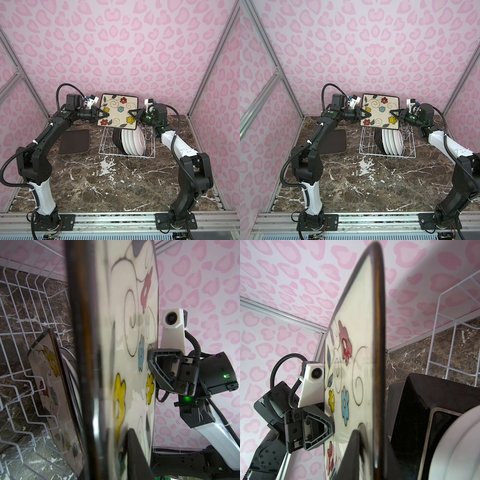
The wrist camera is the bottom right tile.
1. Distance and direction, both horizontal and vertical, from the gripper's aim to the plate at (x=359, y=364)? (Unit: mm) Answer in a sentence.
Centering the claw on the plate at (x=359, y=364) means moving it 6 mm to the left and 46 mm up.
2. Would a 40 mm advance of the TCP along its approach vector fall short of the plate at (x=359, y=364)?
no
